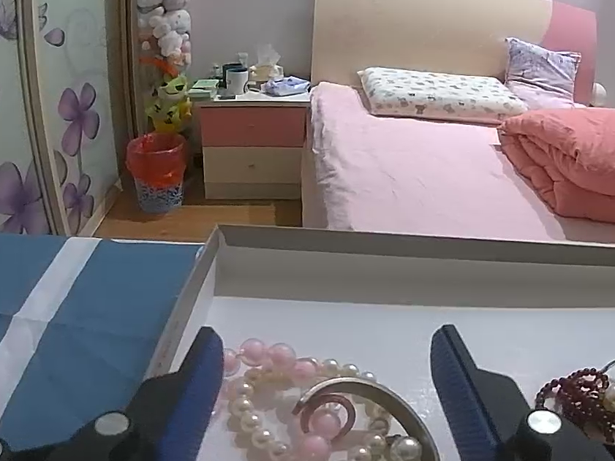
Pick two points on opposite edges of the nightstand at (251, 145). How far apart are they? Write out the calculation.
True size ≈ 46.6 cm
Opposite edges: (251, 91), (251, 199)
Apparent size = 199 - 91 = 108 px
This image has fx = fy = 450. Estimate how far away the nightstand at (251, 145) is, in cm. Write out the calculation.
Distance = focal length · true size / apparent size = 450 · 46.6 / 108 = 194.2 cm
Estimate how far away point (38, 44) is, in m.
1.107
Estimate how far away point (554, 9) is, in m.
1.865
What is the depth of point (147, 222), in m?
1.754
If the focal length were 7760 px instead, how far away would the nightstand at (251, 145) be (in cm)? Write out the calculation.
Distance = focal length · true size / apparent size = 7760 · 46.6 / 108 = 3348.3 cm
